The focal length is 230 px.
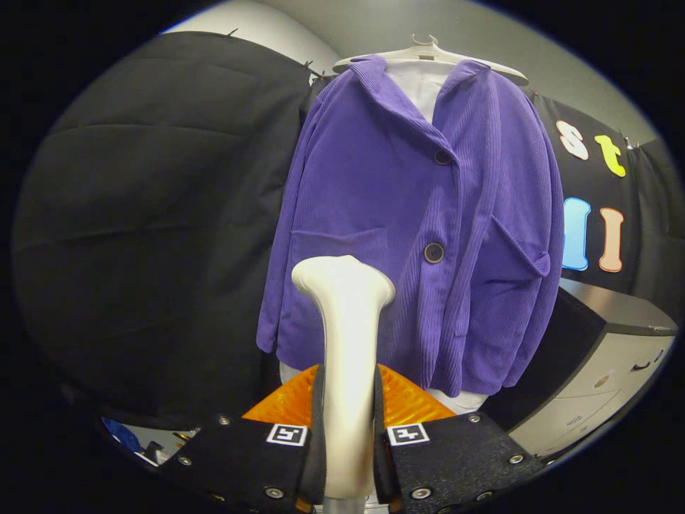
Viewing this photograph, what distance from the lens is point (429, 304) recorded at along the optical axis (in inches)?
7.91

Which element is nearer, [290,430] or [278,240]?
[290,430]

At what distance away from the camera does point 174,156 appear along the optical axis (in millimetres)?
486

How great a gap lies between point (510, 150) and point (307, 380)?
0.323m

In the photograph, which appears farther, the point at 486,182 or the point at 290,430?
the point at 486,182

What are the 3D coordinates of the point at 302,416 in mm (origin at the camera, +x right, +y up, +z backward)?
(-17, -73, -71)

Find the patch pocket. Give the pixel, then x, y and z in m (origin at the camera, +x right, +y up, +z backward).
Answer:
(337,246), at (-0.005, 0.014, -0.265)

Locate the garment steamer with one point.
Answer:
[347, 335]

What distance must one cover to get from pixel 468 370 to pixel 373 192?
0.836ft

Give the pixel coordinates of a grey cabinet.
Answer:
[605, 357]

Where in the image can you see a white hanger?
(428, 53)

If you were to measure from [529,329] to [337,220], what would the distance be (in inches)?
11.48

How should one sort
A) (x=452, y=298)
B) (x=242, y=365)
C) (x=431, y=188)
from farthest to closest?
(x=242, y=365)
(x=431, y=188)
(x=452, y=298)

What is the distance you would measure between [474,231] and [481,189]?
57 mm

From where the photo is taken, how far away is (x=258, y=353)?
845 millimetres

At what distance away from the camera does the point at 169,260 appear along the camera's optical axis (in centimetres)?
55.6

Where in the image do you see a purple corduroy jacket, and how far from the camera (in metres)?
[412, 228], 0.235 metres

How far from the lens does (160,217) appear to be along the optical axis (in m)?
0.509

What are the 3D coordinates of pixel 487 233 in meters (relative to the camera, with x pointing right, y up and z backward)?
(0.143, 0.029, -0.199)

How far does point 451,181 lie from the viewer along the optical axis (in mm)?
214

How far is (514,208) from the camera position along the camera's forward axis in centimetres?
20.3

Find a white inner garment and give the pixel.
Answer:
(419,86)

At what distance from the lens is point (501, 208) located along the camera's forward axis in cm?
20.6
